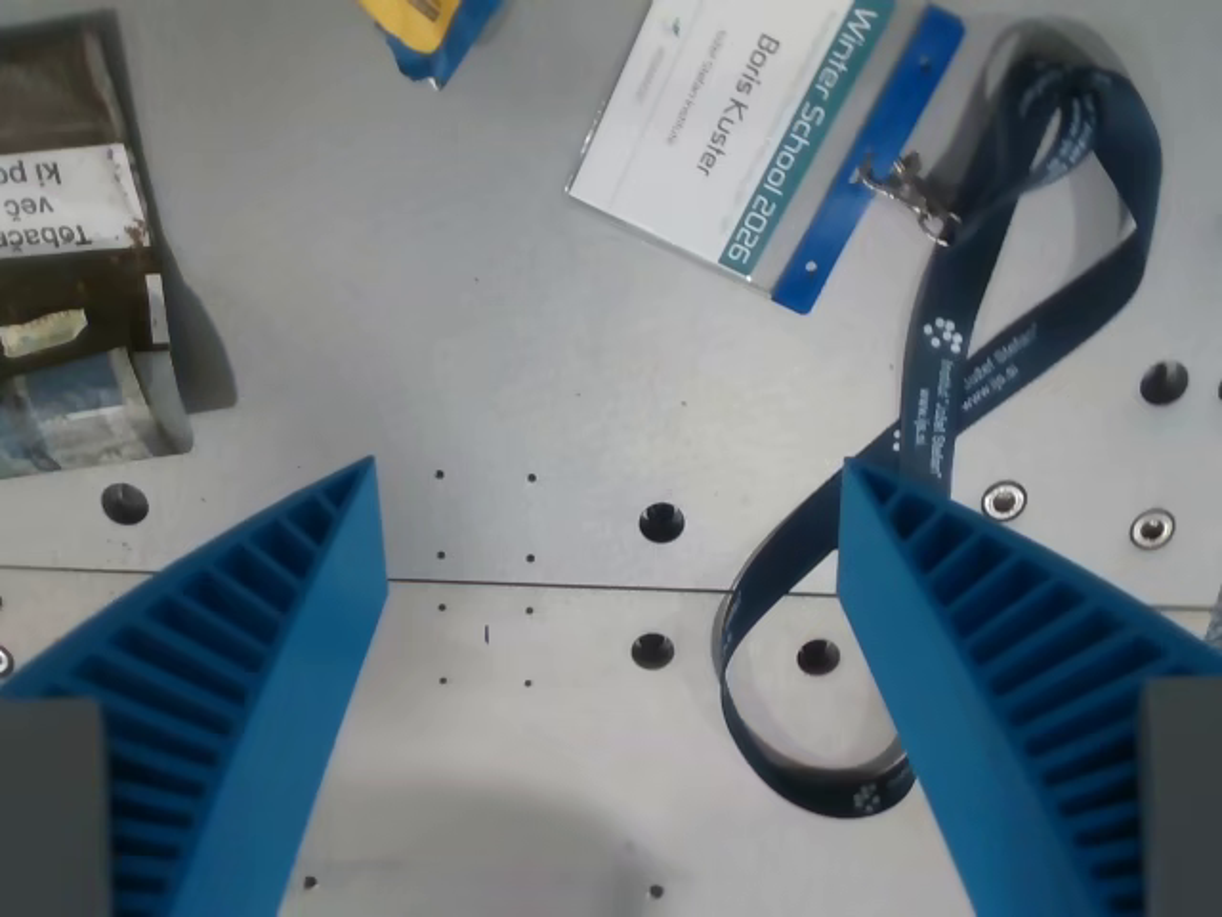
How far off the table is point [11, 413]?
Roughly 33mm
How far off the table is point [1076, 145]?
Roughly 30mm
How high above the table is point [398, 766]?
Roughly 0mm
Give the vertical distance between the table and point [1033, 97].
Roughly 20mm
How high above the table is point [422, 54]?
Roughly 26mm
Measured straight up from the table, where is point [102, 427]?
Roughly 30mm
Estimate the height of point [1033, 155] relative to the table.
Roughly 23mm
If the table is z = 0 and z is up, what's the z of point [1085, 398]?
Roughly 0mm
